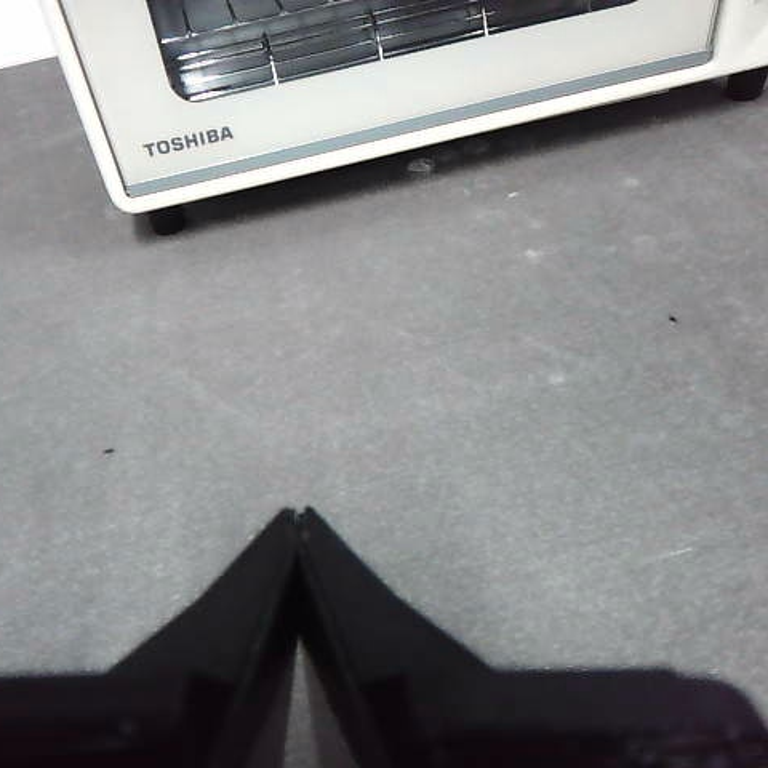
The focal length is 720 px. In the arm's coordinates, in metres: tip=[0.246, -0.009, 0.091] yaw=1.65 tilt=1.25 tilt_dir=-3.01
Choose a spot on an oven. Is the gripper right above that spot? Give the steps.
Oven: pixel (413, 82)
Spot straight below the gripper: below the image
Gap right in the image: about 0.052 m
Gap up in the image: about 0.282 m
Image right, in the arm's axes = (cos(yaw), sin(yaw)) = (cos(1.65), sin(1.65)) = (-0.079, 0.997)
Image up, in the arm's axes = (-sin(yaw), cos(yaw)) = (-0.997, -0.079)
Move = gap right * image right + gap up * image up = 0.052 * (-0.079, 0.997) + 0.282 * (-0.997, -0.079) = (-0.285, 0.030) m
Goal = tip + move = (0.246, -0.009) + (-0.285, 0.030) = (-0.039, 0.021) m
Length of the move = sqrt((-0.285)^2 + 0.030^2) = 0.287 m
Lined up (within 0.02 m)? 0.287 >= 0.02, so no
